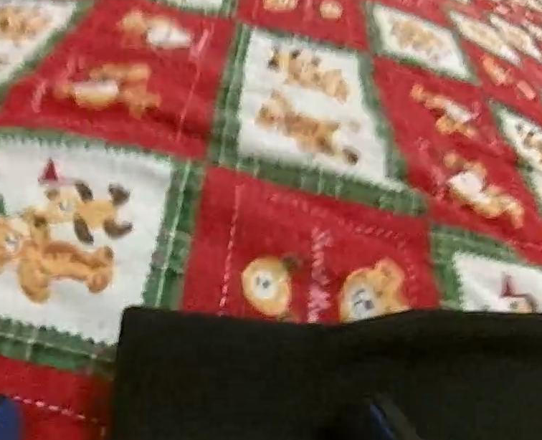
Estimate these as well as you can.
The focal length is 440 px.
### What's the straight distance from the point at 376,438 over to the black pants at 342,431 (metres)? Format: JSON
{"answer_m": 0.018}

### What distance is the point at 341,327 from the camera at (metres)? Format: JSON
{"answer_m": 0.130}

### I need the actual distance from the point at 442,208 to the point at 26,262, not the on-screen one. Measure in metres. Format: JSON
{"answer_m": 0.181}

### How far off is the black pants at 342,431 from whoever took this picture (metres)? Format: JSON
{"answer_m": 0.113}

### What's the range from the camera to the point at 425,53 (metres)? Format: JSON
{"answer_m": 0.324}

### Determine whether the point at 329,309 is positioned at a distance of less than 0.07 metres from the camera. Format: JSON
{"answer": false}

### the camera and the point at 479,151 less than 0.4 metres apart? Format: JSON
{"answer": true}

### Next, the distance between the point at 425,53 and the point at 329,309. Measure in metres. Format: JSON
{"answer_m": 0.265}

